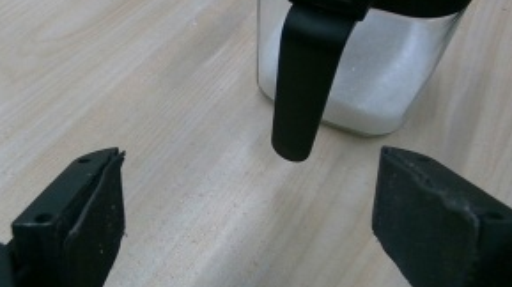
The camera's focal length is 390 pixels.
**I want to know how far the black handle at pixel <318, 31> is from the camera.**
11cm

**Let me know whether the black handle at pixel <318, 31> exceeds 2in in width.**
No

